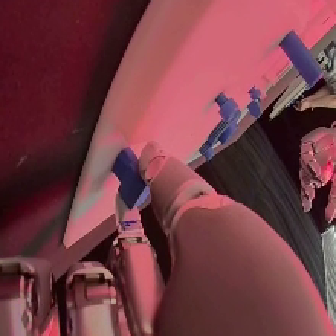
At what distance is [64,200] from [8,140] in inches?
2.74

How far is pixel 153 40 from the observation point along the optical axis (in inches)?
2.97

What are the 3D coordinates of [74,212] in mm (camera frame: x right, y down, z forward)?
(-69, 23, 141)

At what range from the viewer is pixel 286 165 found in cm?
245.9

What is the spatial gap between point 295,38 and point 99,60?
14.2cm

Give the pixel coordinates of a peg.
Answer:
(129, 174)

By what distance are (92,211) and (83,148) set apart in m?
0.074

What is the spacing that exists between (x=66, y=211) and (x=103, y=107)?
0.077 m

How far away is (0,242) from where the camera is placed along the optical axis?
9.2 centimetres

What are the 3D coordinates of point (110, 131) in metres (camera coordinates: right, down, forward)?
(-0.029, -0.015, 0.104)

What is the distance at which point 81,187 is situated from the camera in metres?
0.126

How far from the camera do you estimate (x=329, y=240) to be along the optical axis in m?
2.097

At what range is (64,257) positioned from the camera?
7.74 inches

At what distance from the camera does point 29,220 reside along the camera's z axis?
4.21 inches

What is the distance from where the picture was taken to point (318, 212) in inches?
87.95
